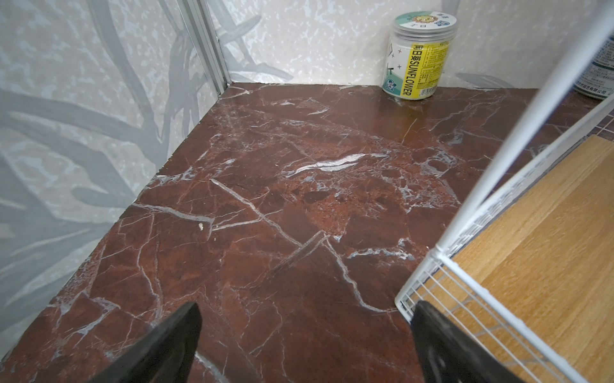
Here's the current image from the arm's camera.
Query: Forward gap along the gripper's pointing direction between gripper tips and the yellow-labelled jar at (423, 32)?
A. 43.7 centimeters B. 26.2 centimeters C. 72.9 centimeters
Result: B.
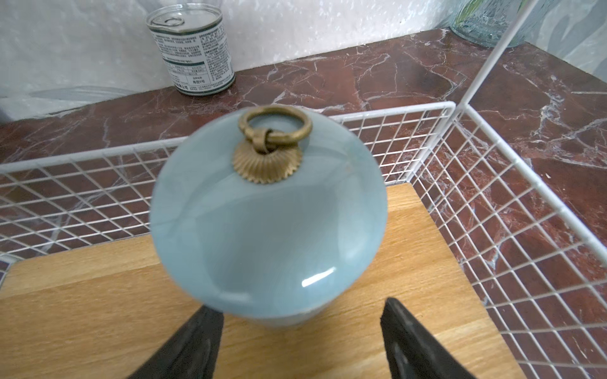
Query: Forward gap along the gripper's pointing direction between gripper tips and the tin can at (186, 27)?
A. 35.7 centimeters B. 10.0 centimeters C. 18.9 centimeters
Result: C.
